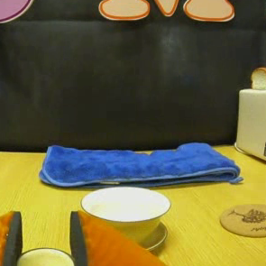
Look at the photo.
Q1. Estimate how far from the lens the round cork coaster at pixel <255, 220> is. Roughly is fine. Answer in a sentence.
A1. I'd estimate 33 cm.

Q2. Estimate how far from the lens the uncovered pale teacup at pixel <125, 207> is. Roughly is fine. Answer in a sentence.
A2. I'd estimate 28 cm.

Q3. Estimate how far from the lens the spot at <177, 124> is. Roughly is fine. Answer in a sentence.
A3. I'd estimate 70 cm.

Q4. Estimate how far from the lens the folded blue towel at pixel <137, 164> is. Roughly is fine. Answer in a sentence.
A4. I'd estimate 47 cm.

Q5. Estimate how far from the lens the spot at <98, 58> is. Roughly is fine. Answer in a sentence.
A5. I'd estimate 61 cm.

Q6. Estimate how far from the lens the spot at <218, 193> is. Roughly is fine. Answer in a sentence.
A6. I'd estimate 44 cm.

Q7. Depth reading at the spot at <115, 263>? Roughly is fine. Answer in a sentence.
A7. It's 10 cm away.

Q8. Is the spot at <248, 81> or the spot at <16, 170> the nearer one? Tell me briefly.
A8. Closer: the spot at <16, 170>

